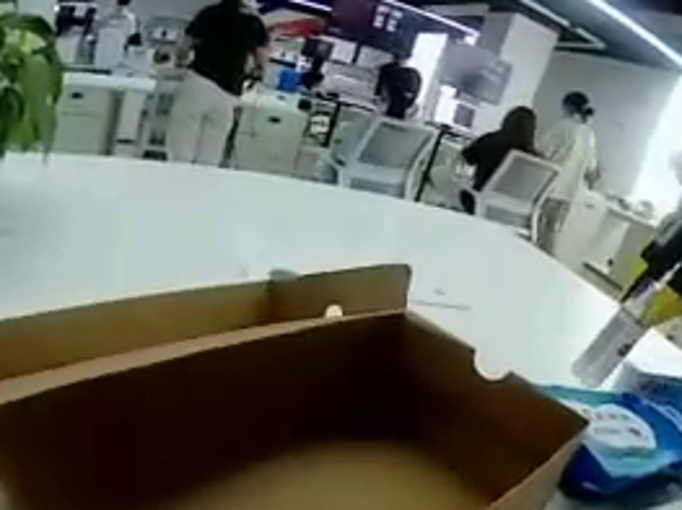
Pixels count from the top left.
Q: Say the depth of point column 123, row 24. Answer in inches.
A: 178.6 in
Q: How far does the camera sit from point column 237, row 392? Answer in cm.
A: 31.0 cm
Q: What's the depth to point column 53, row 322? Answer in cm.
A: 35.1 cm
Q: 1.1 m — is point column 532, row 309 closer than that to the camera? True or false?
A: True
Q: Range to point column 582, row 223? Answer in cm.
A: 381.4 cm
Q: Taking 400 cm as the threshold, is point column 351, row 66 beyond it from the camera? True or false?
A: False
